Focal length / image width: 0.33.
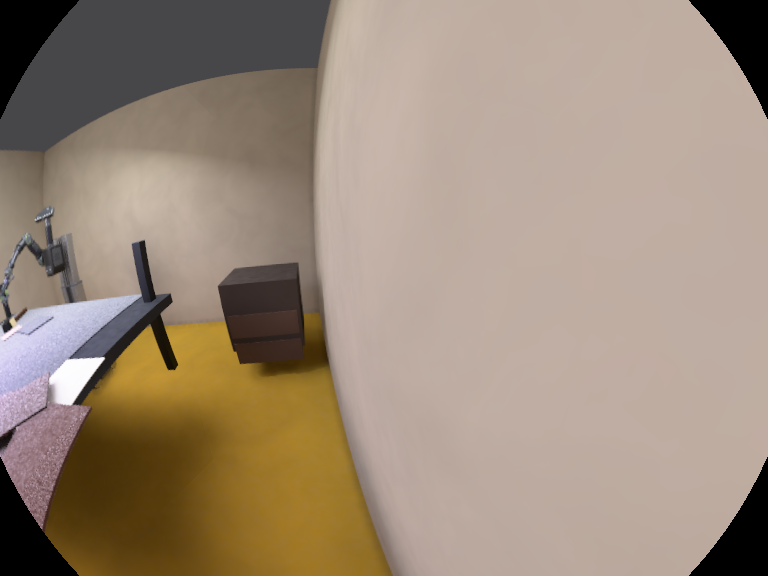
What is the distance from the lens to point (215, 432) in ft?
3.374

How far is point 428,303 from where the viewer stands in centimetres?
16.4

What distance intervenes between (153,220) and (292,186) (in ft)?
5.042

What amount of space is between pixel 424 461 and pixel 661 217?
0.763 feet

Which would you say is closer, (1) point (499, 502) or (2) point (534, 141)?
(2) point (534, 141)

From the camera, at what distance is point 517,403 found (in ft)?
0.288

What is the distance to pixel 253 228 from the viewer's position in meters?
2.121

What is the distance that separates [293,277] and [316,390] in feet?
2.380

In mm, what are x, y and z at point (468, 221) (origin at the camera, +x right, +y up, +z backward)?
(40, 32, -114)

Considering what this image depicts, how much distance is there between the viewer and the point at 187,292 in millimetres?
2069

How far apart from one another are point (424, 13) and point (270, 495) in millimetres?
1389

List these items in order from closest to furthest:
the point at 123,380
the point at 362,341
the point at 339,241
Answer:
the point at 362,341
the point at 339,241
the point at 123,380

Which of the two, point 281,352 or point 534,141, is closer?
point 534,141

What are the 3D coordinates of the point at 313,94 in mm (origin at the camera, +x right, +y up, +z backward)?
(-672, 1844, -1849)

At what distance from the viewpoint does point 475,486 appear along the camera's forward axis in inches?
4.41

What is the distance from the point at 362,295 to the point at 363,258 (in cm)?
5.8

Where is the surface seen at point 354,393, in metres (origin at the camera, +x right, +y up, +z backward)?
(-0.072, -0.259, -0.581)

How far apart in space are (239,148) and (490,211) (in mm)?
2546

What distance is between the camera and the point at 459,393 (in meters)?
0.132

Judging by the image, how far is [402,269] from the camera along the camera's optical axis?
20.4cm

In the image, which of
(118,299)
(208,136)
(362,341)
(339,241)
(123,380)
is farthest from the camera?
(208,136)

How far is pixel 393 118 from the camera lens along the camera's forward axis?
18.5 centimetres

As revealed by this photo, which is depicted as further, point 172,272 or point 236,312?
point 172,272
